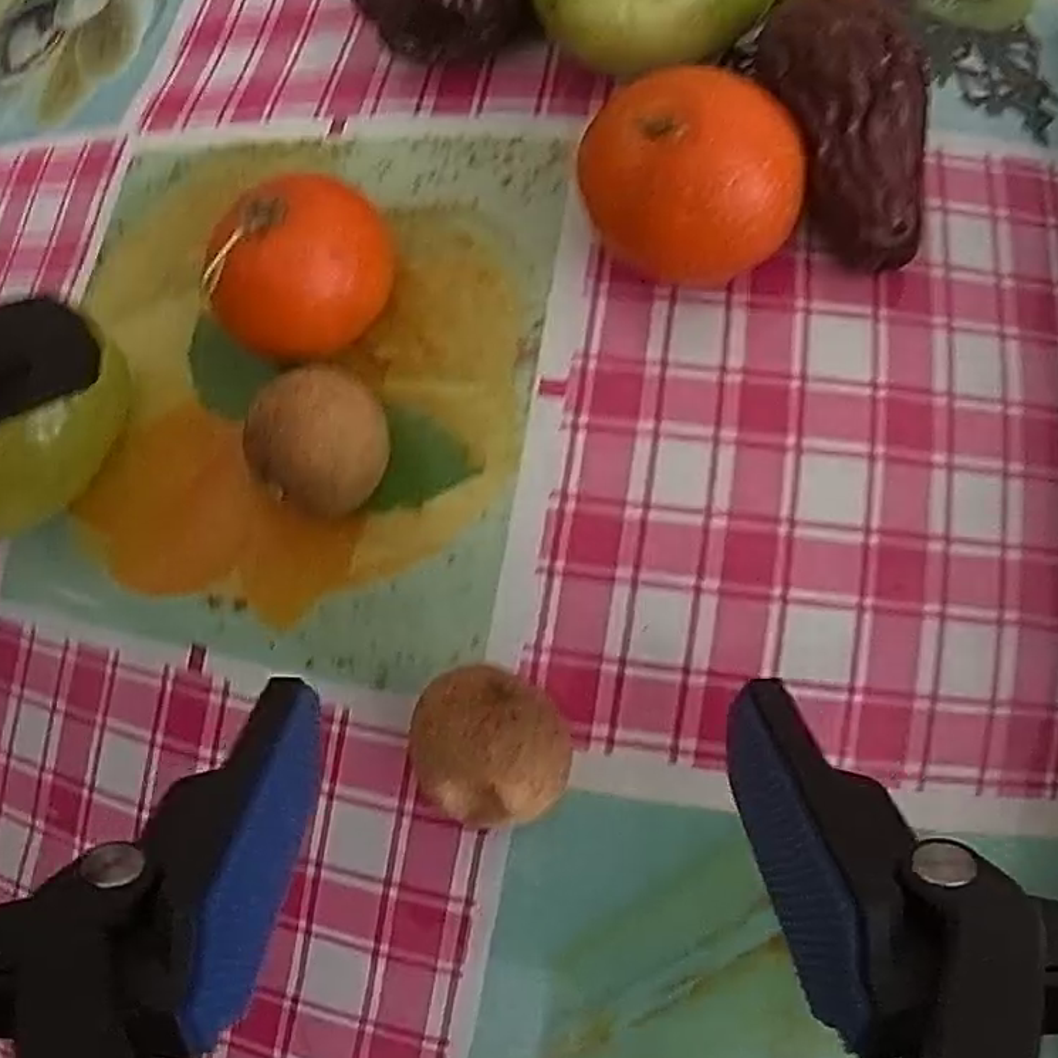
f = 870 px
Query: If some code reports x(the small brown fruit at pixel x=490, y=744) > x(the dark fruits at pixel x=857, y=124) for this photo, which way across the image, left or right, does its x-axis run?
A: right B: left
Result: B
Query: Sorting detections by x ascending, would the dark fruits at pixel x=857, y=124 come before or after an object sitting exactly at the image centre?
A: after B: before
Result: A
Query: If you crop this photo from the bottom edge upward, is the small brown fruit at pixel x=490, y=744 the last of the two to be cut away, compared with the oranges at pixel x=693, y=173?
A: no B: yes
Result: A
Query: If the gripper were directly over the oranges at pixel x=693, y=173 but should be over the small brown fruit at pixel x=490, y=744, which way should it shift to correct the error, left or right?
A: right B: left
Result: B
